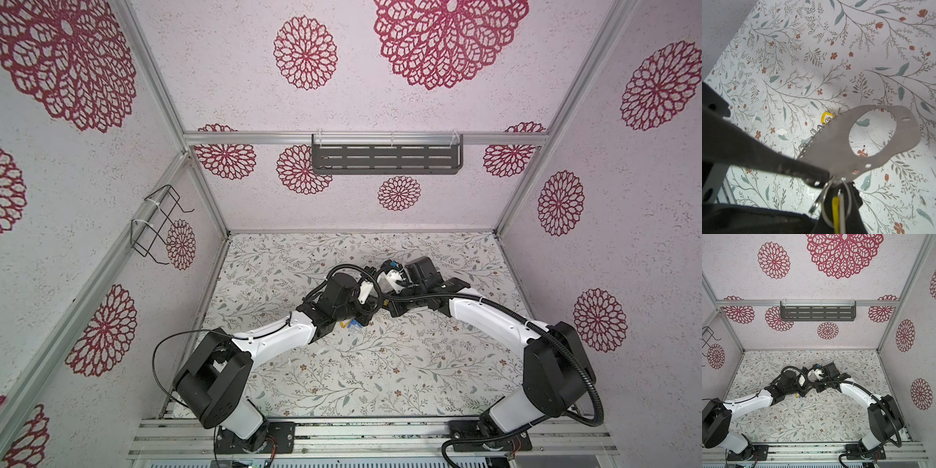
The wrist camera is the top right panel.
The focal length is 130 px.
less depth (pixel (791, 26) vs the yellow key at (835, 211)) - the yellow key at (835, 211)
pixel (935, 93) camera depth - 0.172m
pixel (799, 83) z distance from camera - 0.312m
